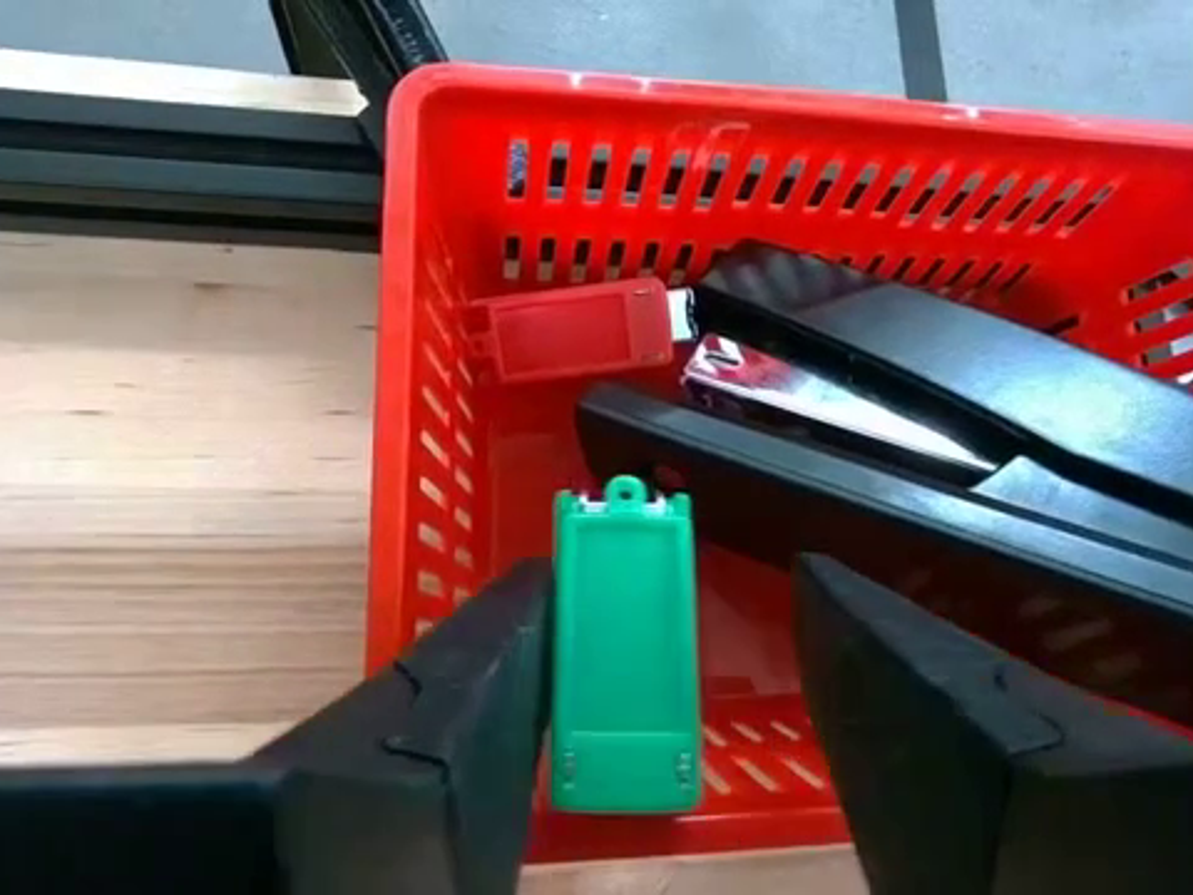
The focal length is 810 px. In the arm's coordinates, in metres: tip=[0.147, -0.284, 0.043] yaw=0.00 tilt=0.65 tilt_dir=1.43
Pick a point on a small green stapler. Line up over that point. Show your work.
Small green stapler: at (625, 640)
Where the gripper would land: (687, 590)
Gap right in the picture ~ -0.010 m
Gap up in the picture ~ -0.007 m
Picture right, in the arm's axes = (cos(yaw), sin(yaw)) = (cos(0.00), sin(0.00)) = (1.000, 0.000)
Picture up, in the arm's axes = (-sin(yaw), cos(yaw)) = (0.000, 1.000)
Move = gap right * picture right + gap up * picture up = -0.010 * (1.000, 0.000) + (-0.007) * (0.000, 1.000) = (-0.010, -0.007) m
Target = tip + move = (0.147, -0.284) + (-0.010, -0.007) = (0.137, -0.291) m
Distance to move = sqrt((-0.010)**2 + (-0.007)**2) = 0.012 m
Already lined up (within 0.02 m)? 0.012 < 0.02, so yes
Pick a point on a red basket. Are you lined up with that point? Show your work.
Red basket: at (448, 374)
Where the gripper would land: (687, 590)
Gap right in the picture ~ -0.035 m
Gap up in the picture ~ 0.037 m
Picture right, in the arm's axes = (cos(yaw), sin(yaw)) = (cos(0.00), sin(0.00)) = (1.000, 0.000)
Picture up, in the arm's axes = (-sin(yaw), cos(yaw)) = (0.000, 1.000)
Move = gap right * picture right + gap up * picture up = -0.035 * (1.000, 0.000) + 0.037 * (0.000, 1.000) = (-0.035, 0.037) m
Target = tip + move = (0.147, -0.284) + (-0.035, 0.037) = (0.112, -0.247) m
Distance to move = sqrt((-0.035)**2 + 0.037**2) = 0.051 m
Lined up (within 0.02 m)? 0.051 >= 0.02, so no
